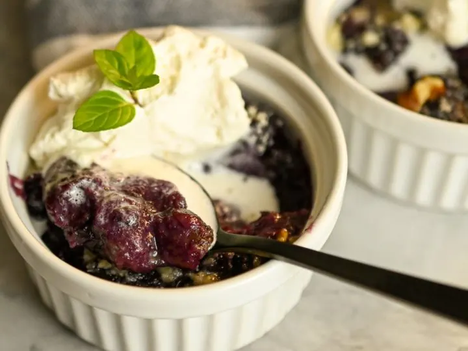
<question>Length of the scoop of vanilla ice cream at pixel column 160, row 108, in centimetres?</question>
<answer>Maybe 6.0 centimetres.</answer>
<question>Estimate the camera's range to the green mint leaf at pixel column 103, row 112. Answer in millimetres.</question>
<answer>259 millimetres or so.</answer>
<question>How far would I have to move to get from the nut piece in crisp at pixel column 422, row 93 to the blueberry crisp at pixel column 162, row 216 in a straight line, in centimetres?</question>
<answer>Straight line: 9.2 centimetres.</answer>
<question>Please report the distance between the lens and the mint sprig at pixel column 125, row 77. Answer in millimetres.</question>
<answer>Close to 265 millimetres.</answer>
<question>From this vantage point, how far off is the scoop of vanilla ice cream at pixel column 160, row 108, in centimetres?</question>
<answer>Approximately 26.8 centimetres.</answer>
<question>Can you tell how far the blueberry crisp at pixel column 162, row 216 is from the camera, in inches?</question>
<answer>Estimated at 9.8 inches.</answer>
